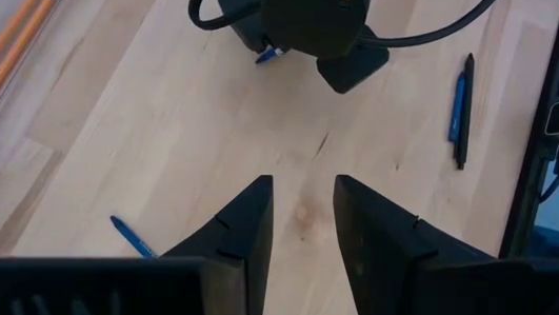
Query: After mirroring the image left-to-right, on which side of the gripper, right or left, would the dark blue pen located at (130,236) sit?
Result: right
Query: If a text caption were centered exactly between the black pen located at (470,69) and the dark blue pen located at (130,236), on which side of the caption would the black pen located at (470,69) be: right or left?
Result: right
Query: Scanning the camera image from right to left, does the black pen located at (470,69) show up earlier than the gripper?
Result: yes
